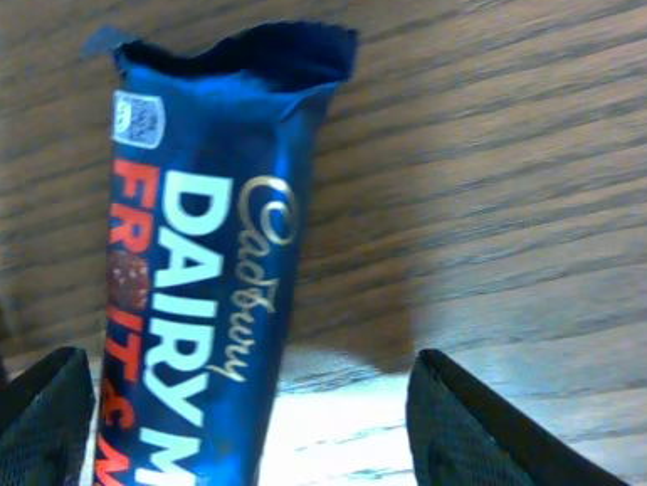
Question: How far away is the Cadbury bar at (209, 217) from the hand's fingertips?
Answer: That's about 1.4 in.

